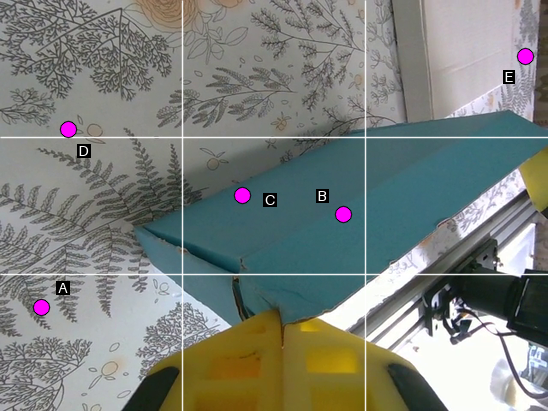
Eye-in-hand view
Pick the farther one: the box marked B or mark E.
Mark E
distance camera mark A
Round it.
Approximately 7 inches
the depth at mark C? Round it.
Approximately 8 inches
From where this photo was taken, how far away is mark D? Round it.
Approximately 7 inches
